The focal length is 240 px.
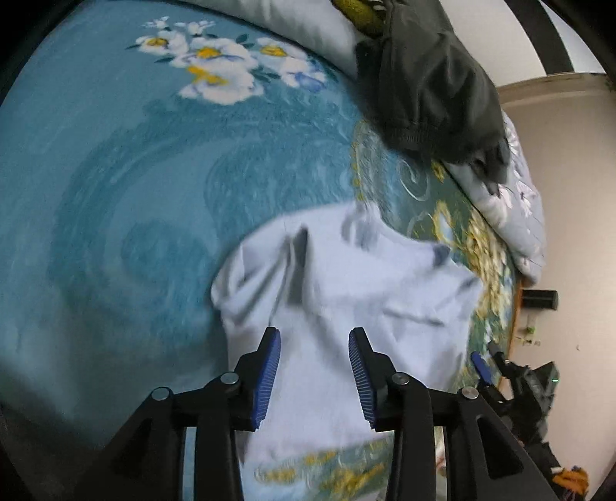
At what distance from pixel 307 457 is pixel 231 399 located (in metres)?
0.206

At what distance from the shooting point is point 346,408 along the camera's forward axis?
20.5 cm

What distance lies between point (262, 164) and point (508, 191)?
58.7cm

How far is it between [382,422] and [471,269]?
1.407 feet

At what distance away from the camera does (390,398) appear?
2.76 inches

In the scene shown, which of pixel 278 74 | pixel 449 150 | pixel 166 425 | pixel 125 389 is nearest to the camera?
pixel 166 425

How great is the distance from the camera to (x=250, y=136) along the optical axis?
0.174 meters

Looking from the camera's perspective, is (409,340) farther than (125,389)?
Yes

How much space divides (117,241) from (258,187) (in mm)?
118

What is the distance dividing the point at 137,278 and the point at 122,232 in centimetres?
3.5

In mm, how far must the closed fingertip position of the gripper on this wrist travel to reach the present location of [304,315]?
51

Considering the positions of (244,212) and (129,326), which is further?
(244,212)

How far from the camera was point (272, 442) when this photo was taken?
0.161 meters

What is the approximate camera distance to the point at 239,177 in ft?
0.561

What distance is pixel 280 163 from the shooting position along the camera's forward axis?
0.188 meters

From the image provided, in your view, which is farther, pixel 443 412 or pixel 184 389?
pixel 184 389

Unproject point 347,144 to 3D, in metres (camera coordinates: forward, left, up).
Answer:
(0.226, -0.039, 0.134)

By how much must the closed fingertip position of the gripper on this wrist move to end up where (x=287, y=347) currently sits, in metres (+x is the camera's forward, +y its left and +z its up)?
(0.042, 0.018, -0.024)

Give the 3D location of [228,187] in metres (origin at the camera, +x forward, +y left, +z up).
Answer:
(0.167, 0.063, 0.063)

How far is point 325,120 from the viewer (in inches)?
8.37

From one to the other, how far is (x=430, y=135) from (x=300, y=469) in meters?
0.422

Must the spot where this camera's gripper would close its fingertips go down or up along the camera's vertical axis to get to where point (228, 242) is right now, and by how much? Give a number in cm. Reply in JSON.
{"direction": "up", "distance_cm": 5.5}

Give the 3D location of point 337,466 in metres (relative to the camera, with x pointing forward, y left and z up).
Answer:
(0.221, -0.033, -0.248)

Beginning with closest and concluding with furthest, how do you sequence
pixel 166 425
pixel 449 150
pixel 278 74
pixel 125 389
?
1. pixel 166 425
2. pixel 125 389
3. pixel 278 74
4. pixel 449 150

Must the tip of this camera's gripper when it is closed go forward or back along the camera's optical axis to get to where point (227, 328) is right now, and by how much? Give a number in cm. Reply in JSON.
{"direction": "forward", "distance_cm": 2.3}

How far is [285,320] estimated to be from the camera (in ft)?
0.569

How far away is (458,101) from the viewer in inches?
7.45
